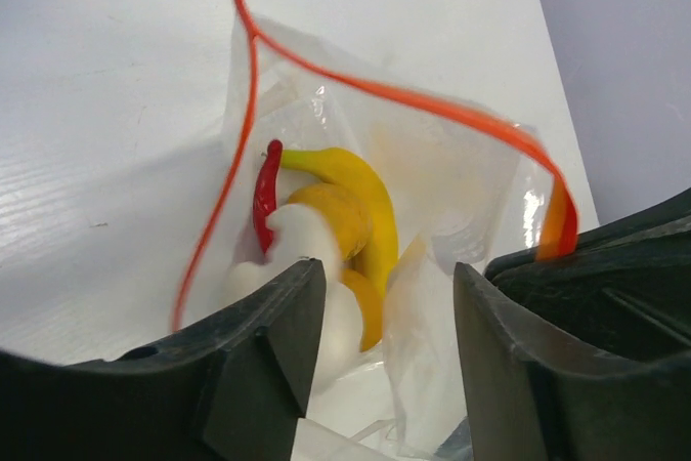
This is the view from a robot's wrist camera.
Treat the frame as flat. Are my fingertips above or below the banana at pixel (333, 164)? In the frame, the fingertips are below the banana at pixel (333, 164).
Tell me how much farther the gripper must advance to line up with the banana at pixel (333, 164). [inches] Roughly 6.2 in ahead of the tips.
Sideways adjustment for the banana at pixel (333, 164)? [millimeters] That's 48 mm left.
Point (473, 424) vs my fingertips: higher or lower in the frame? Point (473, 424) is lower in the frame.
